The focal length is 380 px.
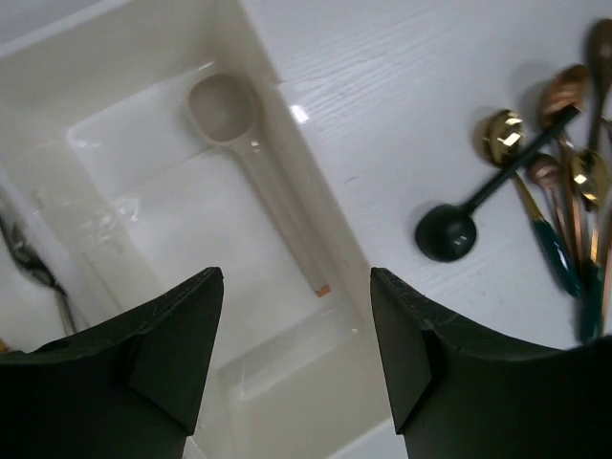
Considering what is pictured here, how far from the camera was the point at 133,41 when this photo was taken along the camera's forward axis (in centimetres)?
19.8

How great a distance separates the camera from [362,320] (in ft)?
0.995

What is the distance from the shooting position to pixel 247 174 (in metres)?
0.274

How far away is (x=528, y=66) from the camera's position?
0.304m

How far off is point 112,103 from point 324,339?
232 millimetres

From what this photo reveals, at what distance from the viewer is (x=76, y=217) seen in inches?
8.19

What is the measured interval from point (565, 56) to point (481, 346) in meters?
0.345

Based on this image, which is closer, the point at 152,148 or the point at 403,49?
the point at 152,148

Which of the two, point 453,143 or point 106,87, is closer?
point 106,87

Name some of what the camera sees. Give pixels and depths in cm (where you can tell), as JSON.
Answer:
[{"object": "silver utensil", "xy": [33, 263]}, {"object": "black spoon", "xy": [447, 232], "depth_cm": 29.1}, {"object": "pale spoon", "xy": [250, 163], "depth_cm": 27.4}]

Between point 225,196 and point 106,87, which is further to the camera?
point 225,196

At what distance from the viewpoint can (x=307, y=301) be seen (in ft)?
0.968

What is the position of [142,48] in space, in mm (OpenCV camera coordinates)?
(-94, -105, 208)

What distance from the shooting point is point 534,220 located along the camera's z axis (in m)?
0.323

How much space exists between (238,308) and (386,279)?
18.5 centimetres

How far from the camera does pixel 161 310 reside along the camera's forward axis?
0.099 metres

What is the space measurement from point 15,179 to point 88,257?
0.049m

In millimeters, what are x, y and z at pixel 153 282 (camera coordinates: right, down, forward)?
(-112, 34, 268)
